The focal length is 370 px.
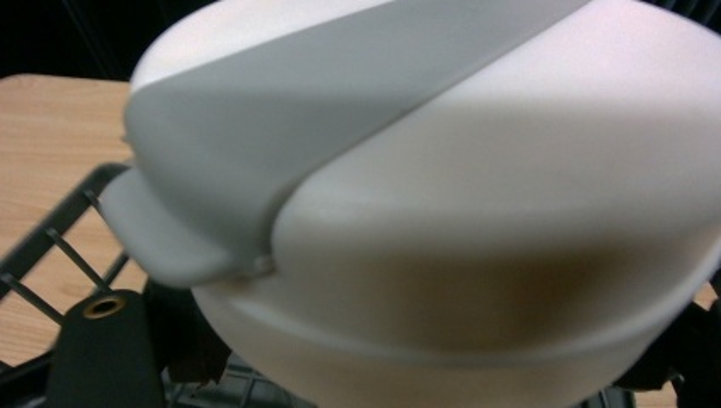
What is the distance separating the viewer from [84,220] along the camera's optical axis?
0.267 meters

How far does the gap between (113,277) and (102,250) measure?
104 millimetres

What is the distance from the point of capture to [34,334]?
8.12 inches

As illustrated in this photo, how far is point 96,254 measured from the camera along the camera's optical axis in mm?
245

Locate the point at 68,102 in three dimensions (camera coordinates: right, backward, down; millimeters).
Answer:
(-307, -386, -106)

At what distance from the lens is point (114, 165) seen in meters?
0.157

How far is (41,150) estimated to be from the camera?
32.9 centimetres

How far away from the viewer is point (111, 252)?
24.5cm

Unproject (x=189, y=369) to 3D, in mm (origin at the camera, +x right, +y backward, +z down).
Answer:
(-35, -77, 35)

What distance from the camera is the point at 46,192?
289 millimetres

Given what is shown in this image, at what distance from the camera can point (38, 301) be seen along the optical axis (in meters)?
0.128

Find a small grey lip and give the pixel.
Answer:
(169,238)
